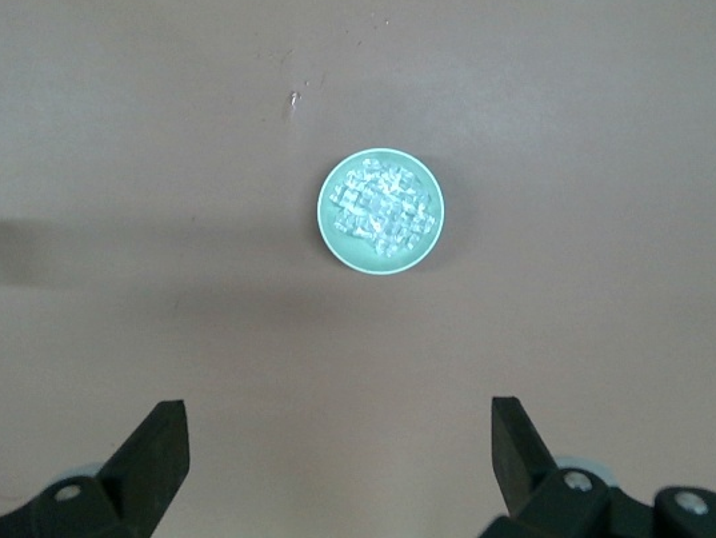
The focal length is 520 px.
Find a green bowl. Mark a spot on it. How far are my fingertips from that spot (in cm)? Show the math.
Where the fingertips would meet: at (339, 407), depth ≈ 16.4 cm
Green bowl: at (354, 251), depth ≈ 57.8 cm
Forward = object depth - fingertip depth = 57.8 - 16.4 = 41.4 cm
Right of the fingertips ≈ -1.1 cm
Down from the fingertips ≈ -2.4 cm
Distance = √(forward² + right² + down²) = √(41.4² + (-1.1)² + (-2.4)²) = 41.5 cm
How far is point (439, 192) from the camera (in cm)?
54.8
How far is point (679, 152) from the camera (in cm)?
58.8
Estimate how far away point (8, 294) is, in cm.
61.8
